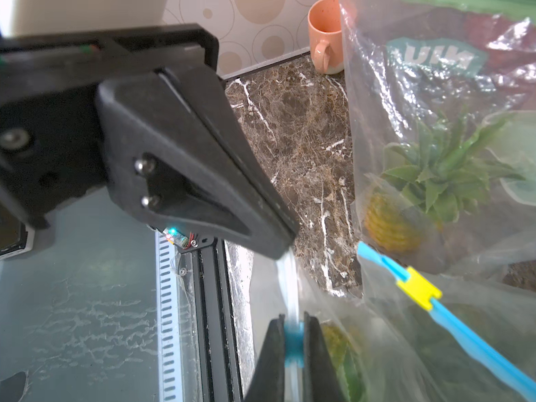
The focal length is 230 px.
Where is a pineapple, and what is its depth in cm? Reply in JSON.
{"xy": [438, 177], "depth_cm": 19.8}
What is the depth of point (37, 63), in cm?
6.6
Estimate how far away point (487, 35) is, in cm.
12.7
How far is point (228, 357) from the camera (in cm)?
36.2
